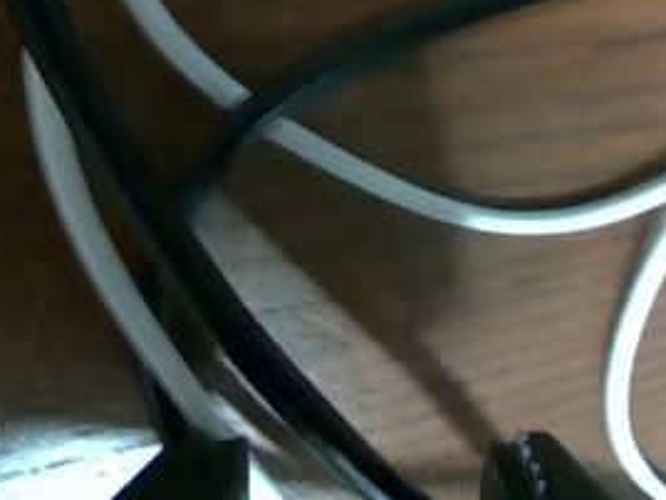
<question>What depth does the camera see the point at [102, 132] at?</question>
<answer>roughly 8.6 cm</answer>
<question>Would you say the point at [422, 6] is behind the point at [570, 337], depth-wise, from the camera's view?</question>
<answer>no</answer>
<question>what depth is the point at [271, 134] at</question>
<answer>roughly 9.3 cm</answer>
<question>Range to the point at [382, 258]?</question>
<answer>roughly 10.5 cm</answer>
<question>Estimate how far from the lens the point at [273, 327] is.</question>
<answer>roughly 10.3 cm</answer>
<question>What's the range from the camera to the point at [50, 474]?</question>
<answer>roughly 10.1 cm</answer>
